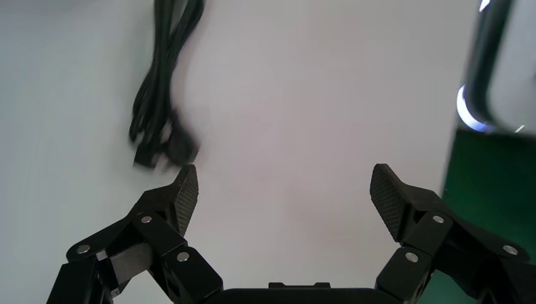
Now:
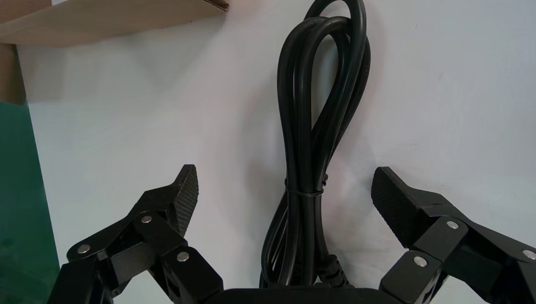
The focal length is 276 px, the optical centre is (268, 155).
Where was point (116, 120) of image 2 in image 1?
[25, 47]
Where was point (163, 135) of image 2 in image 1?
[65, 60]
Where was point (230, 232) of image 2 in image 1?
[109, 128]
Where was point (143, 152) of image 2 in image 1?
[46, 72]
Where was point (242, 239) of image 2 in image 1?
[117, 132]
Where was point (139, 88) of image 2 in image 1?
[50, 25]
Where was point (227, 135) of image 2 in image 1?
[113, 62]
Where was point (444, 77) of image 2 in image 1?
[224, 39]
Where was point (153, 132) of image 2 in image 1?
[57, 57]
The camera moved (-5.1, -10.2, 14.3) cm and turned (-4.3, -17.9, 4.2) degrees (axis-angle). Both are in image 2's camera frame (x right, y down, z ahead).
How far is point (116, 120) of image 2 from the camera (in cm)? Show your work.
Same point in image 1: (25, 47)
Lens distortion: small
With the camera's turn undone = (25, 47) rotated by (4.3, 17.9, -4.2) degrees = (138, 58)
Disparity in y = 58 - 120 = -62 px
Pixels from centre = 58 - 155 = -97 px
Depth = (focal length * move down - pixels from centre * move ahead) / disparity = (276 * (-10.2) - (-97) * 14.3) / (-62) = (-2815.2 - (-1387.1)) / (-62) = -1428.1 / (-62) = 23.0 cm
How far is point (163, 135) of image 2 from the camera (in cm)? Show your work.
Same point in image 1: (65, 60)
Lens distortion: small
With the camera's turn undone = (65, 60) rotated by (4.3, 17.9, -4.2) degrees = (167, 63)
Disparity in y = 63 - 135 = -72 px
Pixels from centre = 63 - 155 = -92 px
Depth = (focal length * move down - pixels from centre * move ahead) / disparity = (276 * (-10.2) - (-92) * 14.3) / (-72) = (-2815.2 - (-1315.6)) / (-72) = -1499.6 / (-72) = 20.8 cm
